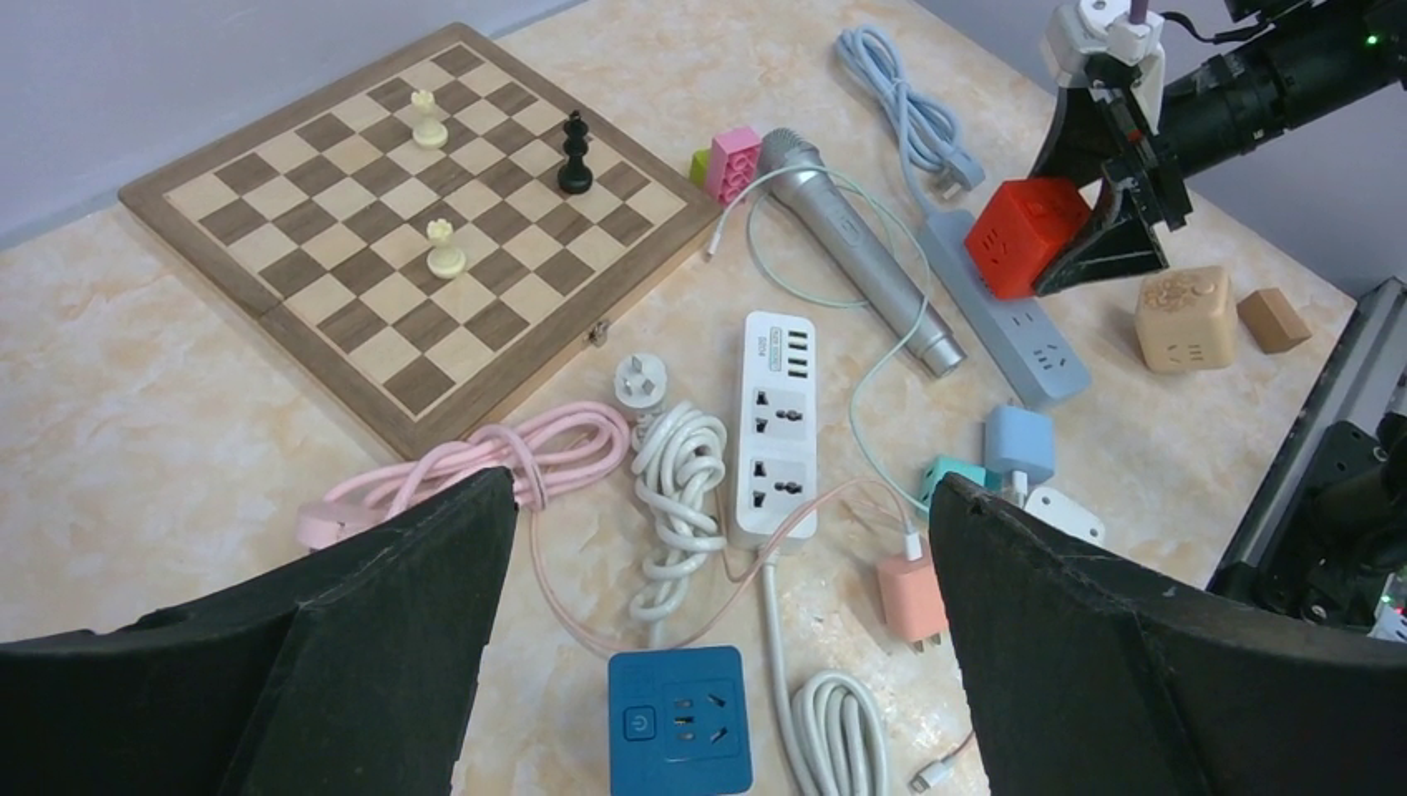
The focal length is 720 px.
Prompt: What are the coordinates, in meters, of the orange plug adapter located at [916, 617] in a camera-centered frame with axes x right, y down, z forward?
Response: [0.114, 0.124, 0.404]

